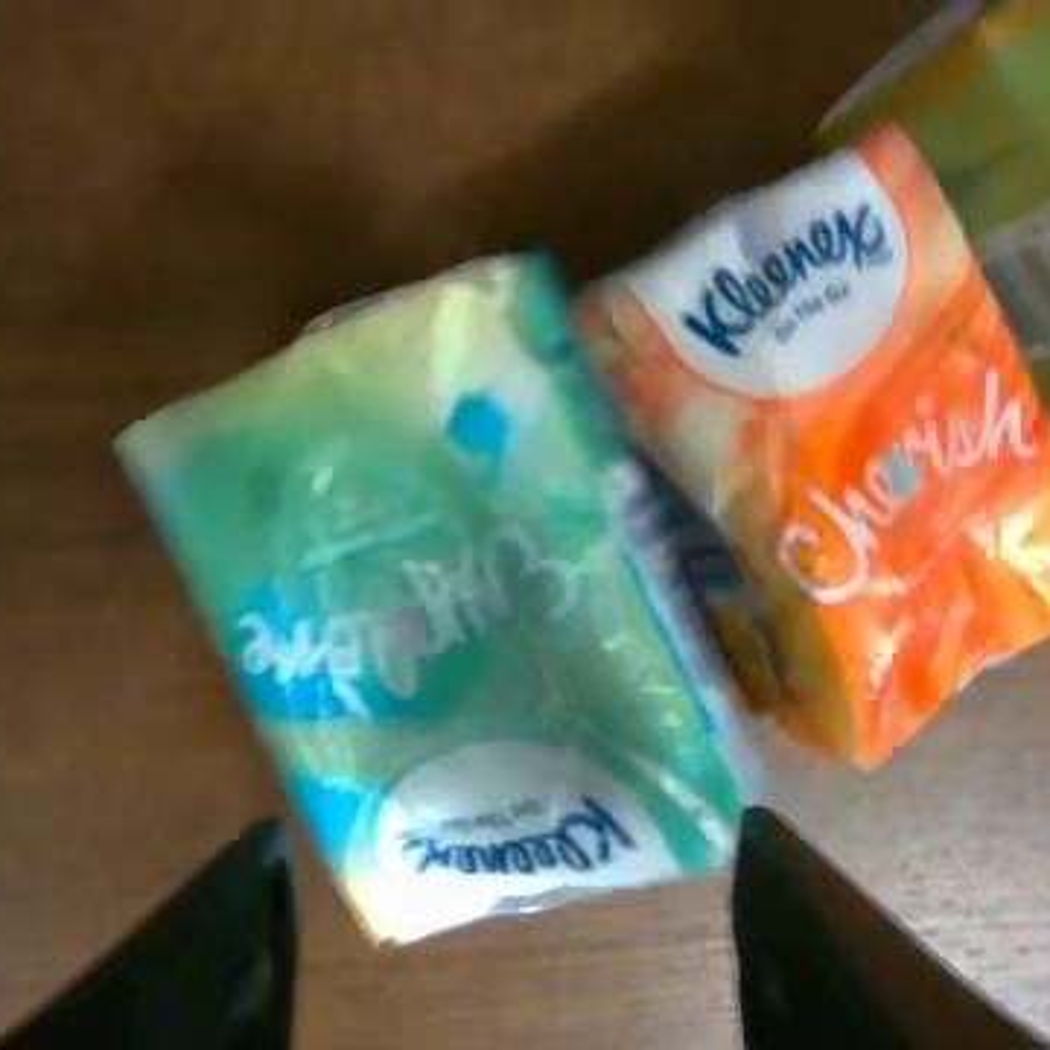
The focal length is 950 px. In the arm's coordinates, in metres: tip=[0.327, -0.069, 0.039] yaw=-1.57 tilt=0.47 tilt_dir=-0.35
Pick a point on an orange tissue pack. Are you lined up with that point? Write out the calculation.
Orange tissue pack: pixel (870, 471)
Spot straight below the gripper: (481, 800)
Gap right in the image ≈ 0.052 m
Gap up in the image ≈ 0.041 m
Image right, in the arm's axes = (cos(yaw), sin(yaw)) = (cos(-1.57), sin(-1.57)) = (0.001, -1.000)
Image up, in the arm's axes = (-sin(yaw), cos(yaw)) = (1.000, 0.001)
Move = gap right × image right + gap up × image up = 0.052 × (0.001, -1.000) + 0.041 × (1.000, 0.001) = (0.041, -0.052) m
Goal = tip + move = (0.327, -0.069) + (0.041, -0.052) = (0.368, -0.121) m
Length of the move = √(0.041² + (-0.052)²) = 0.066 m
Lined up (within 0.02 m)? 0.066 ≥ 0.02, so no
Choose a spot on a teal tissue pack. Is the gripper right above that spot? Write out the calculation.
Teal tissue pack: pixel (436, 625)
Spot straight below the gripper: (481, 800)
Gap right in the image ≈ -0.005 m
Gap up in the image ≈ 0.021 m
Image right, in the arm's axes = (cos(yaw), sin(yaw)) = (cos(-1.57), sin(-1.57)) = (0.001, -1.000)
Image up, in the arm's axes = (-sin(yaw), cos(yaw)) = (1.000, 0.001)
Move = gap right × image right + gap up × image up = -0.005 × (0.001, -1.000) + 0.021 × (1.000, 0.001) = (0.021, 0.005) m
Goal = tip + move = (0.327, -0.069) + (0.021, 0.005) = (0.348, -0.064) m
Length of the move = √(0.021² + 0.005²) = 0.022 m
Lined up (within 0.02 m)? 0.022 ≥ 0.02, so no
